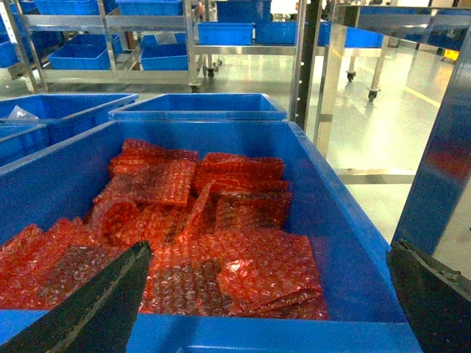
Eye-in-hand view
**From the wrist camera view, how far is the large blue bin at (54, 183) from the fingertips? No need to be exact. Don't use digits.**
Thirty-six centimetres.

